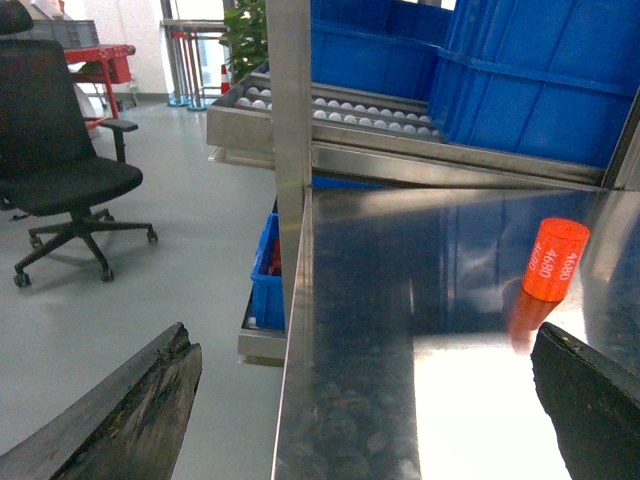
<question>closer one? the surface at 459,128 / the surface at 242,337
Reply in plain English.</question>
<answer>In this photo, of the surface at 459,128 and the surface at 242,337, the one closer to the camera is the surface at 459,128.</answer>
<question>I wonder if the surface at 396,65 is further away from the camera than the surface at 550,97.</question>
<answer>yes</answer>
<question>If you measured from the camera, would the surface at 135,361 or the surface at 249,105 be closer? Reply in plain English.</question>
<answer>Of the surface at 135,361 and the surface at 249,105, the one in front from the camera's view is the surface at 135,361.</answer>
<question>camera to the surface at 582,332 distance pls
Reply in plain English.</question>
<answer>The surface at 582,332 lies at roughly 410 mm from the camera.</answer>
<question>What is the distance between the surface at 242,337 and the surface at 249,105, measured point to point? Reply in plain English.</question>
<answer>The vector from the surface at 242,337 to the surface at 249,105 has a length of 572 mm.</answer>
<question>Please estimate how far the surface at 135,361 lies from the surface at 459,128. Reply in plain English.</question>
<answer>The actual distance between the surface at 135,361 and the surface at 459,128 is close to 825 mm.</answer>
